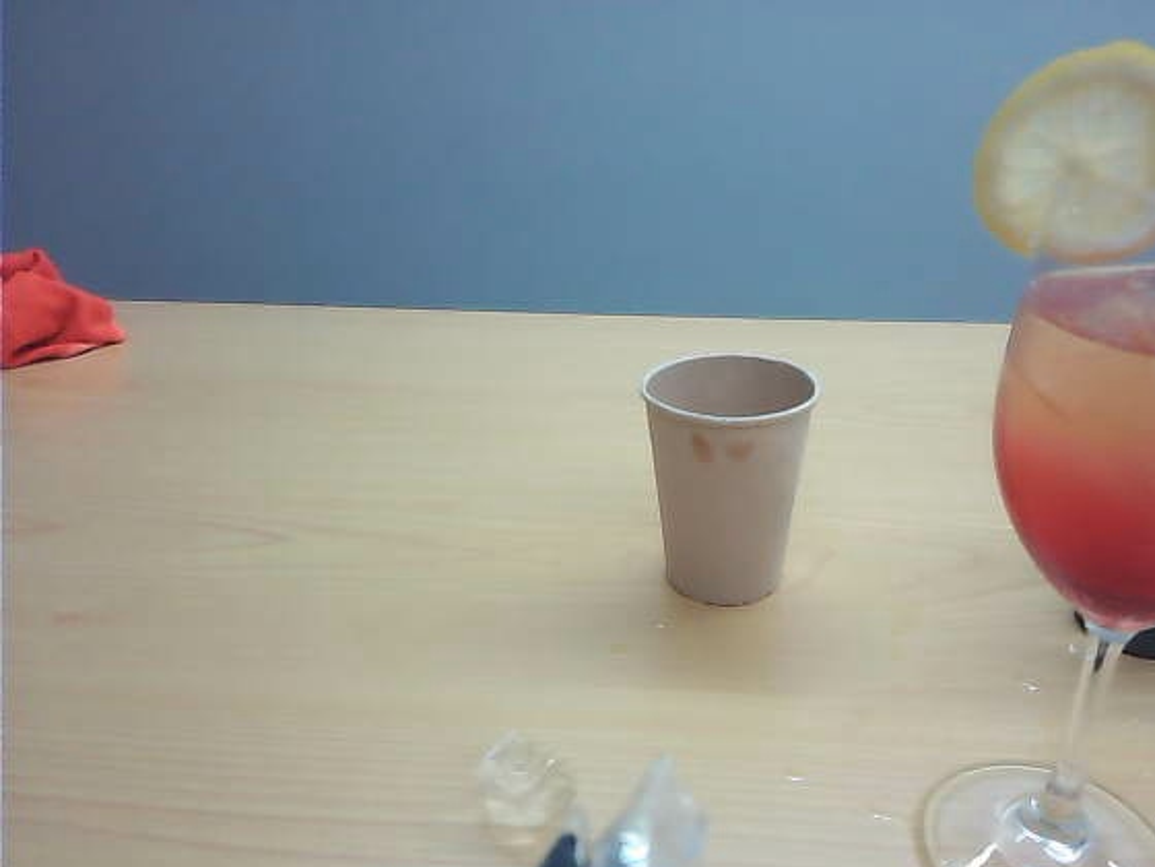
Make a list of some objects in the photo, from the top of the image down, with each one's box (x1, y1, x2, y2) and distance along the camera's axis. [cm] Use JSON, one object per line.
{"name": "red cloth", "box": [0, 250, 126, 370], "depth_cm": 67.4}
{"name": "white paper cup", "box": [641, 353, 819, 605], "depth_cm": 36.0}
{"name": "clear ice cube", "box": [476, 731, 575, 846], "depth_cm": 31.3}

